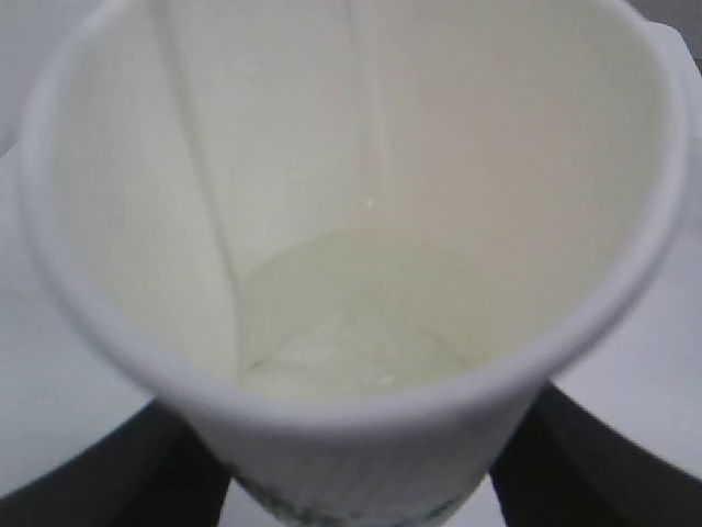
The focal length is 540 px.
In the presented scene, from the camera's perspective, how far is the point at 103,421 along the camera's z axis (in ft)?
0.923

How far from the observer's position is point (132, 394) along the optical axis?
0.291 m

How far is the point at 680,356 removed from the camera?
28.9 centimetres

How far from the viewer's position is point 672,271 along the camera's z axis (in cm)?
33.0

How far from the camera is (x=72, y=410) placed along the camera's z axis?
11.30 inches

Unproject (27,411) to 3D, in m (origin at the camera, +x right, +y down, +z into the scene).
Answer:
(-0.171, 0.087, 0.288)

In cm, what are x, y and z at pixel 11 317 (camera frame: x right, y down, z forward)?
(-20.9, 4.4, 33.5)

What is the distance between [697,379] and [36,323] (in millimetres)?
373

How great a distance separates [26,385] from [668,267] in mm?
379

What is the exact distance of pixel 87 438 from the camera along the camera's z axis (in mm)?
275

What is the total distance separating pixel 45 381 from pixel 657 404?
32.2 cm

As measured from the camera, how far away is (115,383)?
0.297 m

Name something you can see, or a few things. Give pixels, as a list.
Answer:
- cup (362,276)

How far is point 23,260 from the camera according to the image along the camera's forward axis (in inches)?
14.58

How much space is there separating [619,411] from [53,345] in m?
0.311
